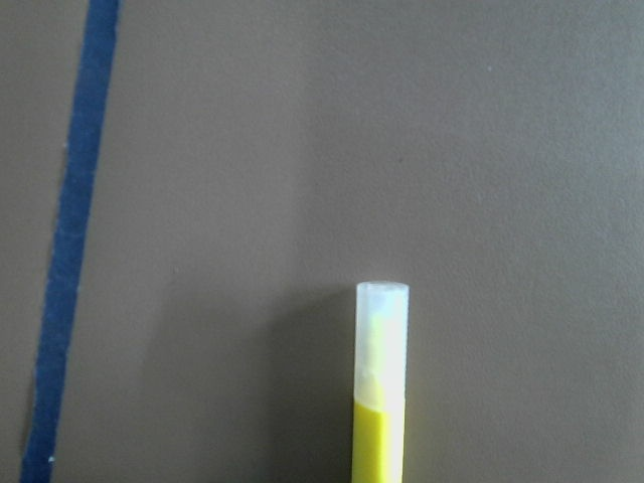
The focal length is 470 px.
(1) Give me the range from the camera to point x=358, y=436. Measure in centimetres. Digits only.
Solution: 14.1
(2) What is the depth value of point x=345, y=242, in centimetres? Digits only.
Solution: 14.5
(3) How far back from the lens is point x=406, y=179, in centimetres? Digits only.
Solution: 14.3
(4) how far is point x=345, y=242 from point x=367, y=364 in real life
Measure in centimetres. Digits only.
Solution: 3.8
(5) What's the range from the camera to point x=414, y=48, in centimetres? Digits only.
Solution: 14.0
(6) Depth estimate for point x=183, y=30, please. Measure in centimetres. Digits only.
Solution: 13.9
